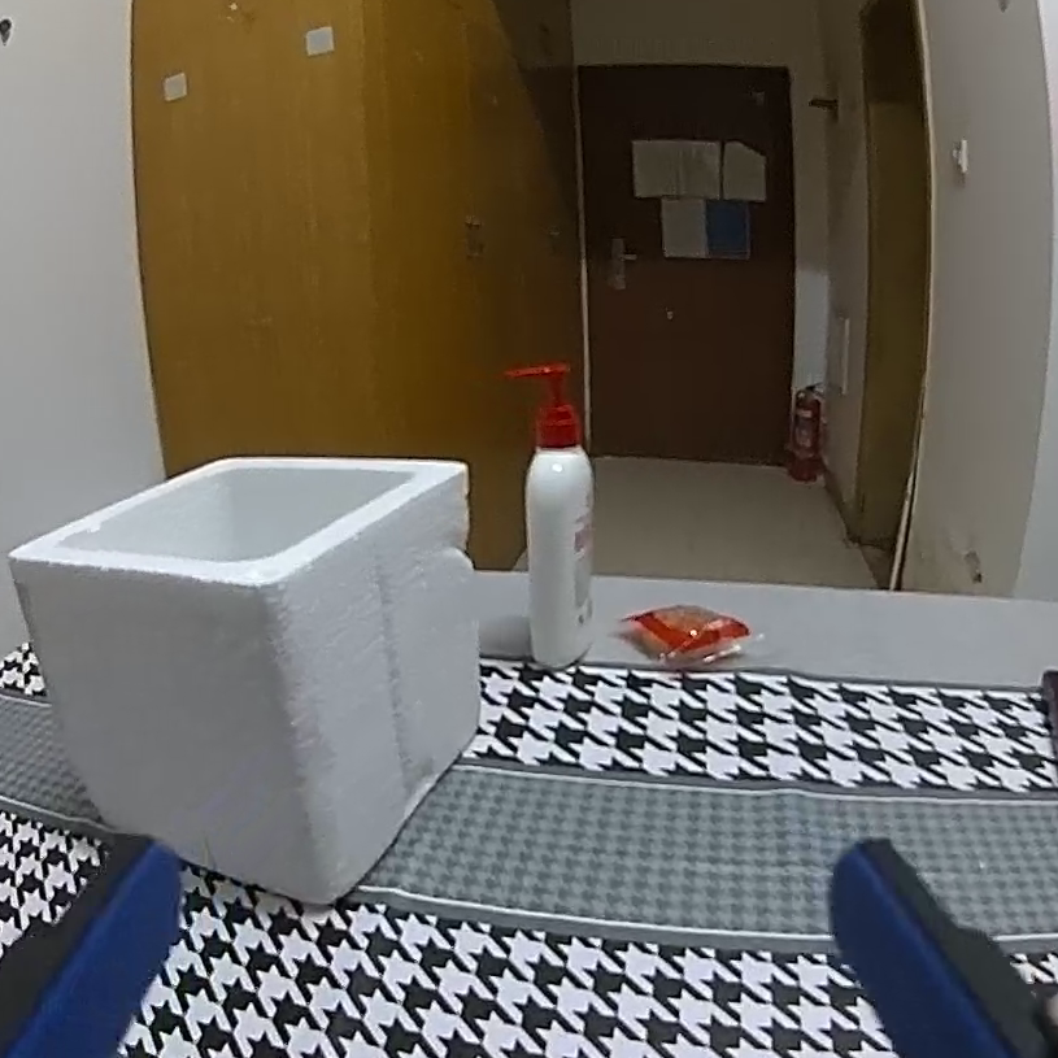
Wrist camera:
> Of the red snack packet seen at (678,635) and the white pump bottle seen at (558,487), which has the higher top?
the white pump bottle
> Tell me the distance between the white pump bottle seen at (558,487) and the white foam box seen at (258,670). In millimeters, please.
262mm
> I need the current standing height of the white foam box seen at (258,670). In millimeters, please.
163mm
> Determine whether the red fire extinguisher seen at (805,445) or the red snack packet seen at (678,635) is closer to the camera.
the red snack packet
